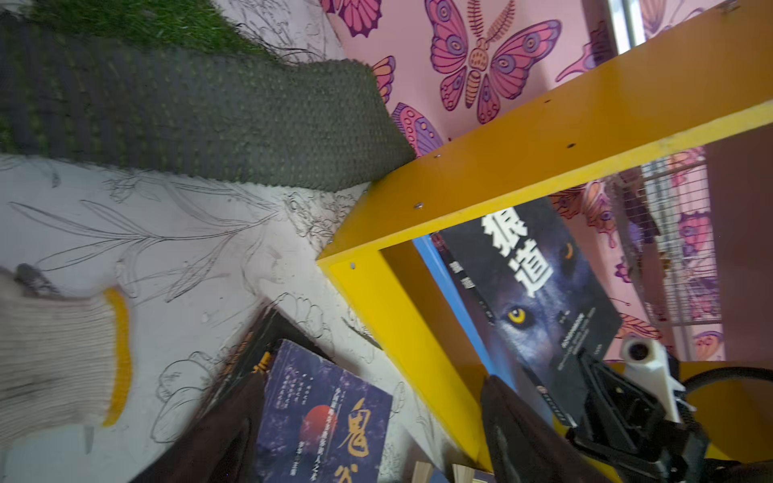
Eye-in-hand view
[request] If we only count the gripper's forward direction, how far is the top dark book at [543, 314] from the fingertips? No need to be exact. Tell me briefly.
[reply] Close to 14 cm.
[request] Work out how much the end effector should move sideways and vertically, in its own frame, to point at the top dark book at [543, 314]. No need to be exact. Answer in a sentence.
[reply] Move 17 cm right and 10 cm down.
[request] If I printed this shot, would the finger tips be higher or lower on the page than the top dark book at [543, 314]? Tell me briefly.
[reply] In the shot, the finger tips appear lower than the top dark book at [543, 314].
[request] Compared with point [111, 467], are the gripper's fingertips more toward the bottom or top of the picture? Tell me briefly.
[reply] The gripper's fingertips are closer to the top edge than point [111, 467].
